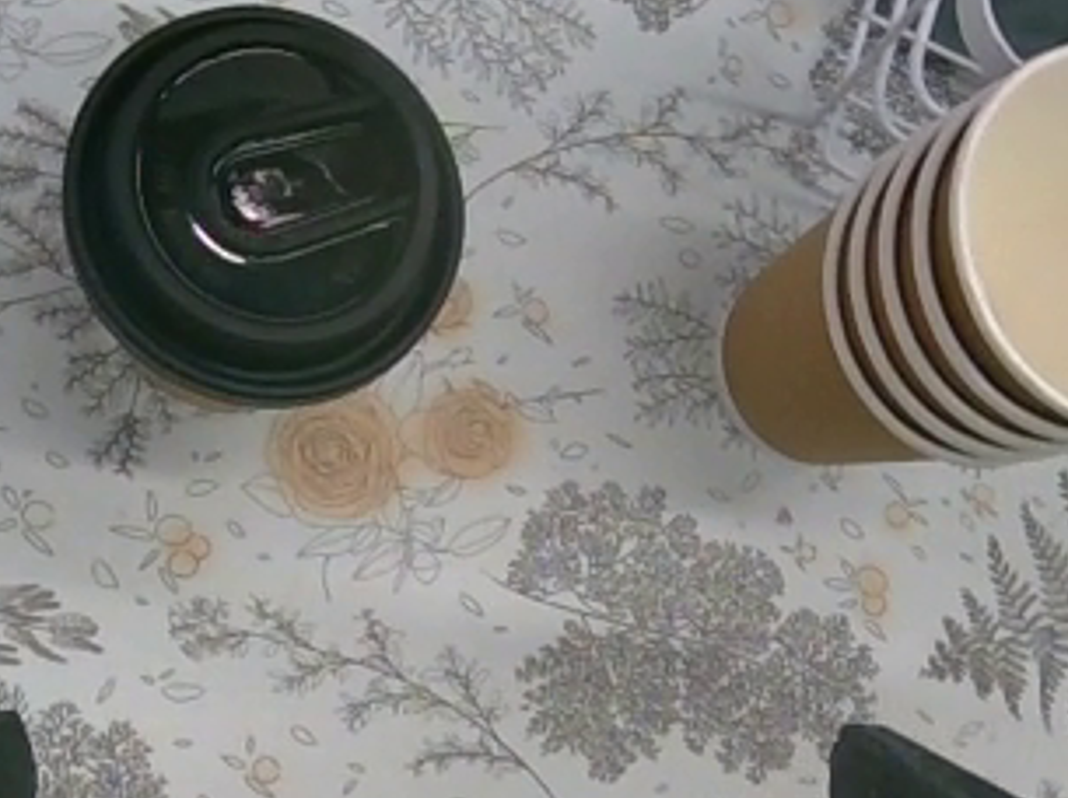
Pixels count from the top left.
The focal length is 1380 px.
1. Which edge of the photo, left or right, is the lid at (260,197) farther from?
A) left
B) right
B
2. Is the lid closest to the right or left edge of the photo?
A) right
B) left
B
